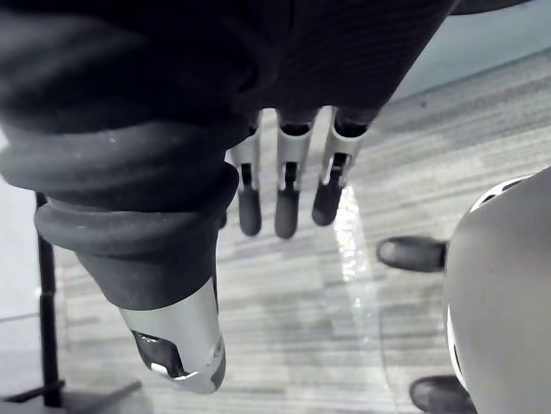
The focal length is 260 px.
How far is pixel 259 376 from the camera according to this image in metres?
0.62

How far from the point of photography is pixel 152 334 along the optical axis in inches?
2.80

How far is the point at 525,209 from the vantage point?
16.1 cm

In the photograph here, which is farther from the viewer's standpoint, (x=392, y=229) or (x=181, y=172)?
(x=392, y=229)

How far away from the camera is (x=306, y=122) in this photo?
0.10 m

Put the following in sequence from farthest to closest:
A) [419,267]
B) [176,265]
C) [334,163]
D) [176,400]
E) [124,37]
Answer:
[176,400], [419,267], [334,163], [176,265], [124,37]

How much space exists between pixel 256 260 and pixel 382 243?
0.989ft

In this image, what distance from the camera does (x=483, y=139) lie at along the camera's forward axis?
48.6 cm

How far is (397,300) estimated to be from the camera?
52.6cm

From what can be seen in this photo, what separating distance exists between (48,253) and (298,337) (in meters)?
0.98

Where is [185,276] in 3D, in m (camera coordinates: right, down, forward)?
(-0.022, 0.017, 0.064)

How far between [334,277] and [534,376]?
0.45 m

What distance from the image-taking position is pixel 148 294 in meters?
0.06

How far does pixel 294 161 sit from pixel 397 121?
485 millimetres

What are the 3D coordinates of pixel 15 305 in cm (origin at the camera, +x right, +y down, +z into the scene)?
(-86.0, 32.6, 81.5)

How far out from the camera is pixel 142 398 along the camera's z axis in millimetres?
758

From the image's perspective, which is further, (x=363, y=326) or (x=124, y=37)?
(x=363, y=326)

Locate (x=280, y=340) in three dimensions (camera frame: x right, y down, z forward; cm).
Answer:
(1.2, 31.9, 61.2)

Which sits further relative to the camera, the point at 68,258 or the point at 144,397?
the point at 68,258

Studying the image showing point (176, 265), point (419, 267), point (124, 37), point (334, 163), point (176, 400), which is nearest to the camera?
point (124, 37)

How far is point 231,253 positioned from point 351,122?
2.041 feet

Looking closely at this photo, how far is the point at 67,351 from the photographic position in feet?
3.09

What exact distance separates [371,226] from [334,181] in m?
0.42
